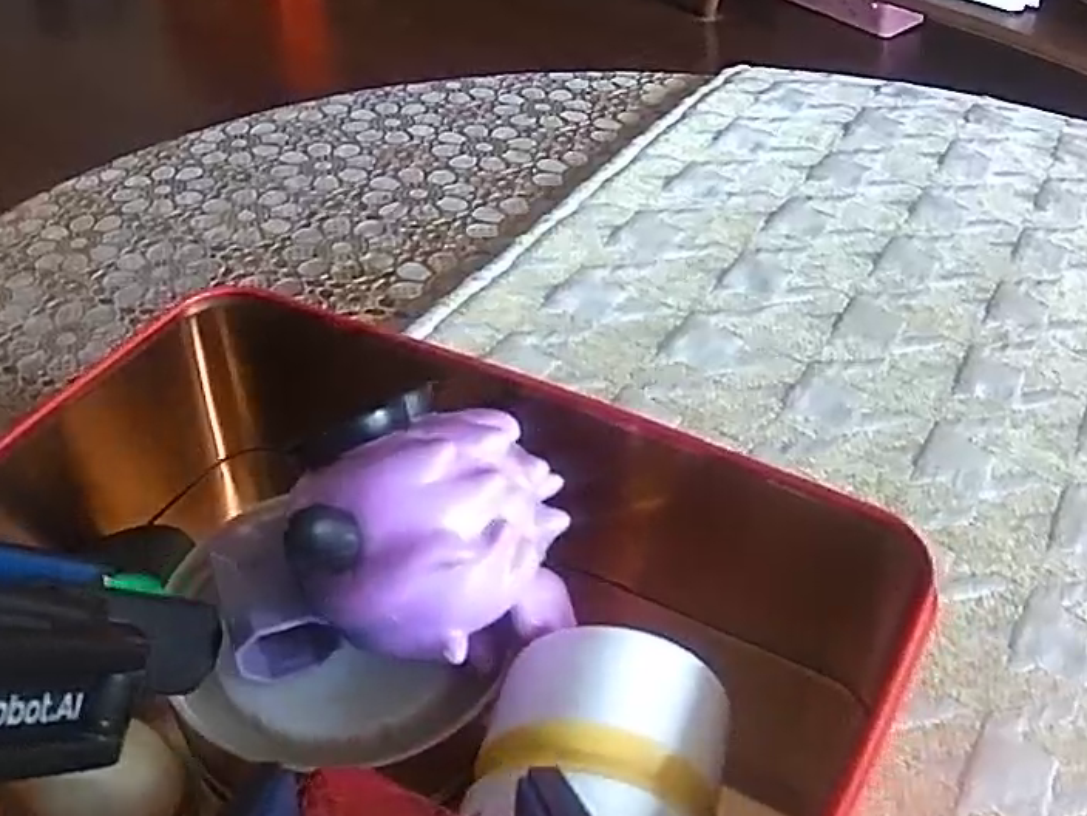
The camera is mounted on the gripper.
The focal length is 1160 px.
Should the operator aim the camera further right or left to frame the tray at (805, 594) in the middle? Answer in JSON.
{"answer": "right"}
The tray at (805, 594) lands on which side, left or right, if the image is flipped side-to-side? Answer in JSON.
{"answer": "left"}
